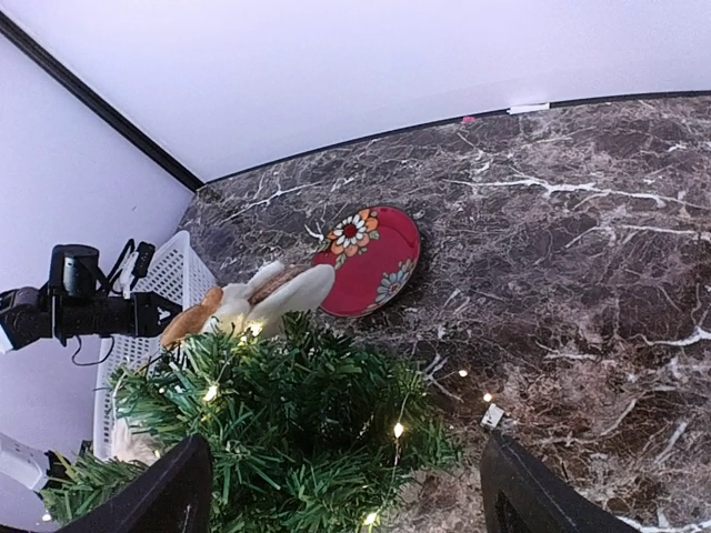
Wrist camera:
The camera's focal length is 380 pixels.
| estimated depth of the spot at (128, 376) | 17 centimetres. |
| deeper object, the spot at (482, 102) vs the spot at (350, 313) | The spot at (482, 102). |
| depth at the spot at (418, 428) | 19 centimetres. |
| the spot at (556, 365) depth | 30 centimetres. |
